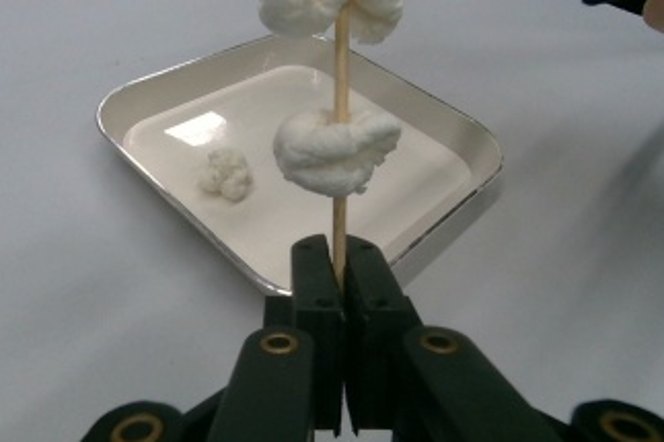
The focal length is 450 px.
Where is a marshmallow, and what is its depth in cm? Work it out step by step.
Location: (329, 153)
Opposite edges: (337, 124), (337, 196)
Apparent size = 196 - 124 = 72 px
True size ≈ 1.1 cm
Distance = focal length · true size / apparent size = 450 · 1.1 / 72 = 6.9 cm
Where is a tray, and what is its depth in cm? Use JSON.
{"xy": [214, 103], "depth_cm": 23.7}
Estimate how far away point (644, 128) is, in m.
0.275
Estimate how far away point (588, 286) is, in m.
0.187
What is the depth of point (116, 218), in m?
0.183
